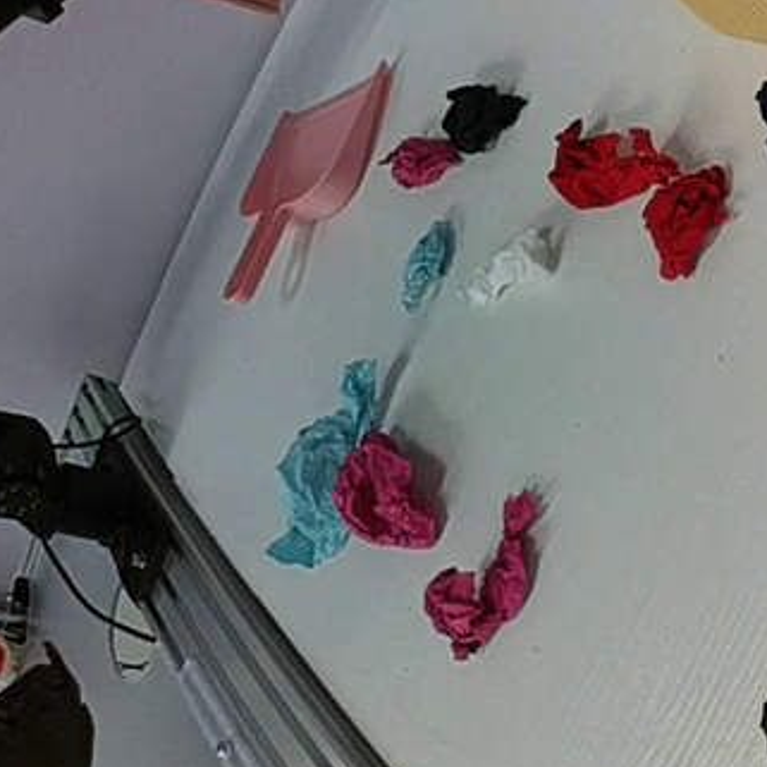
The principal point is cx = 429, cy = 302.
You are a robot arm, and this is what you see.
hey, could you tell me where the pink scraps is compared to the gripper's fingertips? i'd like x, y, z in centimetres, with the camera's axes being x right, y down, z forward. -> [2.6, 8.4, 28.2]
